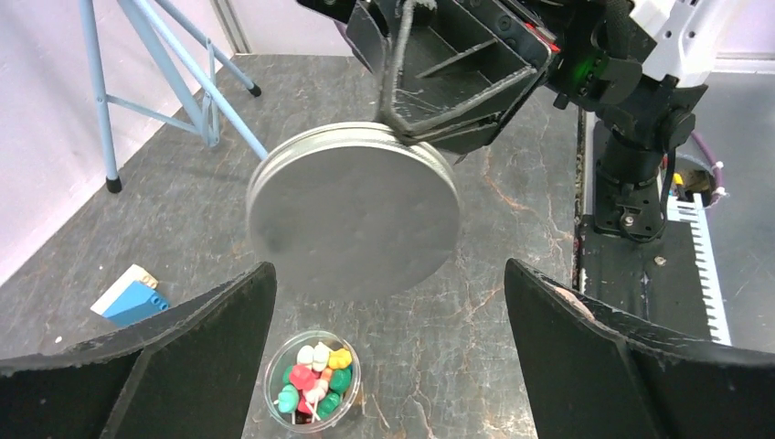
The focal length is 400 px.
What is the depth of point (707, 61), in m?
0.347
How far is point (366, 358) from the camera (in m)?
0.394
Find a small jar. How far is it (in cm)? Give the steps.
Location: (311, 337)
Edge pixels: (263, 382), (360, 382)
Size in the image = 360 − 263 = 97 px
Actual size ≈ 8.6 cm
Depth = focal length × actual size / size in the image = 400 × 8.6 / 97 = 35.5 cm
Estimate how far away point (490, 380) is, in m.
0.366
